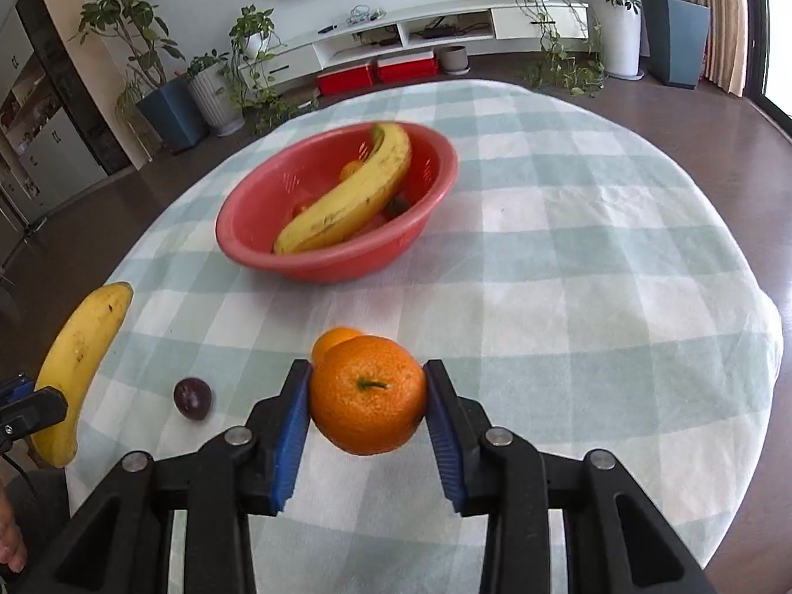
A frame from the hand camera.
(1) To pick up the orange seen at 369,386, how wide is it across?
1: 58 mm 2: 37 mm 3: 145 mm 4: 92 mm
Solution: 2
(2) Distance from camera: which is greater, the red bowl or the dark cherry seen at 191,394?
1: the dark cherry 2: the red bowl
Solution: 2
